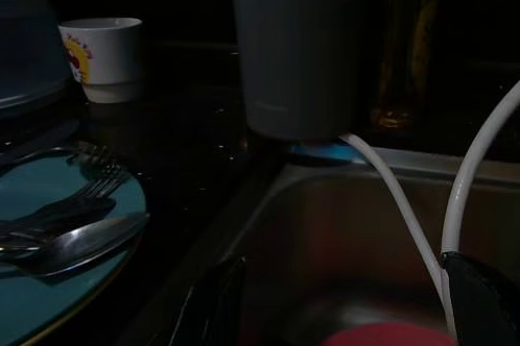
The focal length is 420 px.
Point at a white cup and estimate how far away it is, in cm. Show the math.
Location: (100, 45)
Edges: (69, 61), (140, 59)
Size in pixels = √((140 − 69)² + (61 − 59)²) = 71 px
Real size ≈ 7.3 cm
Distance = focal length × real size / size in pixels = 420 × 7.3 / 71 = 43.2 cm
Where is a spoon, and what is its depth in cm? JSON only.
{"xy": [68, 251], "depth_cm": 21.8}
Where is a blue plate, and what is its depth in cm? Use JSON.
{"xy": [22, 306], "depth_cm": 19.0}
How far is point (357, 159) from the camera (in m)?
0.417
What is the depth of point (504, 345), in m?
0.078
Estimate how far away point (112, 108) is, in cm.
46.7
